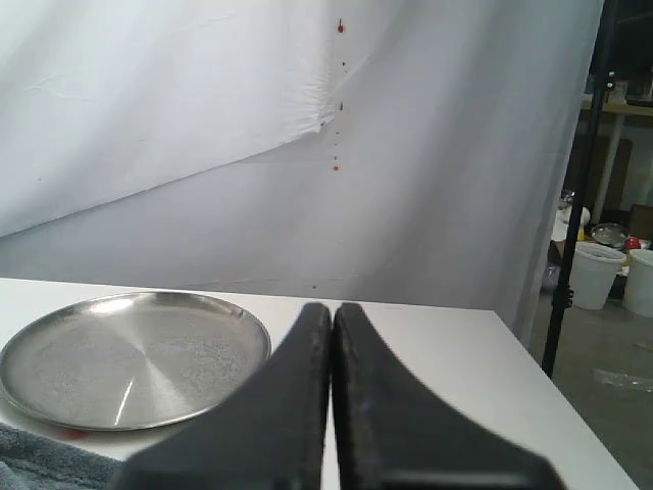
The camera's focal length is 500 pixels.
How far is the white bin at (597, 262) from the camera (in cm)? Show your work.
True span ≈ 36.2 cm
Edge pixels: (586, 308), (602, 246)
Span in pixels = √((602 − 586)² + (308 − 246)²) = 64 px
Depth = focal length × true span / span in pixels = 500 × 36.2 / 64 = 282.8 cm
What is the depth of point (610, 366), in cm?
220.8
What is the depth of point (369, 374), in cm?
8.3
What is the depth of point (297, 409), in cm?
7.1
